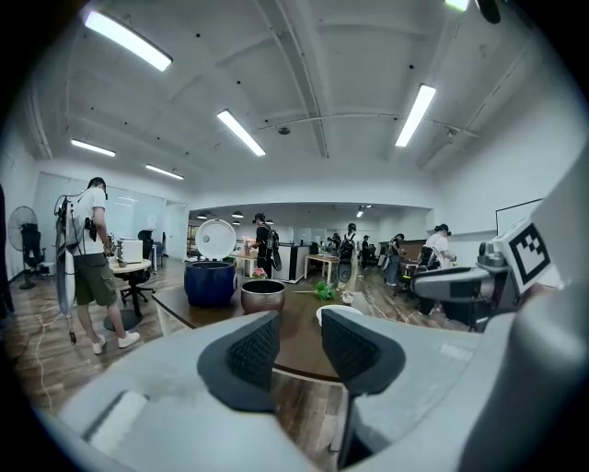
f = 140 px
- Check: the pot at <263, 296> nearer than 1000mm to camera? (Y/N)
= Y
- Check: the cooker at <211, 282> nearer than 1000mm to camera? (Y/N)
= Y
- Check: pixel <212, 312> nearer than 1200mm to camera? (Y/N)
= Y
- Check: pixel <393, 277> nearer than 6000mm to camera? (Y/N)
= Y
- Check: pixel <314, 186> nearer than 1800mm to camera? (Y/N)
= N
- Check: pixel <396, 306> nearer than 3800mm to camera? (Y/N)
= Y
